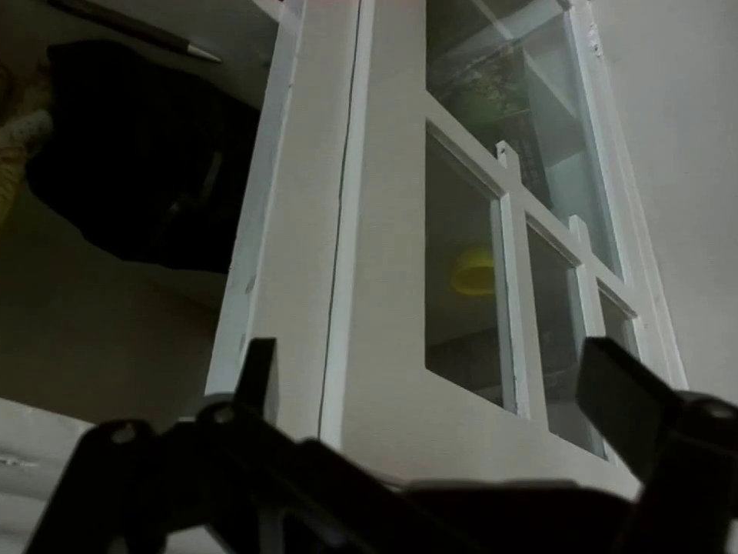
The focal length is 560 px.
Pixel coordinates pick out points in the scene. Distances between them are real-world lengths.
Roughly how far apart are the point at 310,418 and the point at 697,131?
73.1 centimetres

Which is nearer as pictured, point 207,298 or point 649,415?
point 649,415

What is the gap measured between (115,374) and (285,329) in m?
0.45

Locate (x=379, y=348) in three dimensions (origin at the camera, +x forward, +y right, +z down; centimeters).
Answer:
(27.5, 0.5, 3.5)

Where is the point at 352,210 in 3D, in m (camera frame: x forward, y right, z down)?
(0.299, -0.009, -0.035)

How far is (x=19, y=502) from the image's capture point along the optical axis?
0.512 feet

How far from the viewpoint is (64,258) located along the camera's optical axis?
613 mm

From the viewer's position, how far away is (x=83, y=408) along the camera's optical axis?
22.77 inches

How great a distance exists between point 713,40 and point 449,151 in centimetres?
60.8

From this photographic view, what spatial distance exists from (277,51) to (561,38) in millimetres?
689

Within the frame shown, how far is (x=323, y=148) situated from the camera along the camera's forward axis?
31.1cm

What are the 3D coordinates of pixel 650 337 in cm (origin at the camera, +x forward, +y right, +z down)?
(64.7, 30.8, 6.7)

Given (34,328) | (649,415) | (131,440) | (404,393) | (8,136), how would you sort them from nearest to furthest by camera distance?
(131,440), (649,415), (404,393), (8,136), (34,328)

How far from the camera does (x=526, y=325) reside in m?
0.40

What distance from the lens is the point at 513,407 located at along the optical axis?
371 mm

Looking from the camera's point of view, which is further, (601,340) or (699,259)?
(699,259)

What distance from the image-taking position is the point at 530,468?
342mm

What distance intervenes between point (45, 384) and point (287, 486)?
0.58 metres

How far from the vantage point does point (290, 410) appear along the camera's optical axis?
0.23 m

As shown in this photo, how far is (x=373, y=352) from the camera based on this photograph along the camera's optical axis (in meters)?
0.27

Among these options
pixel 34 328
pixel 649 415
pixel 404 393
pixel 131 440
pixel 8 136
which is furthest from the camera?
pixel 34 328

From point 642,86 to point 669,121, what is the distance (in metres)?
0.09

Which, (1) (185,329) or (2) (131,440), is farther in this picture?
(1) (185,329)
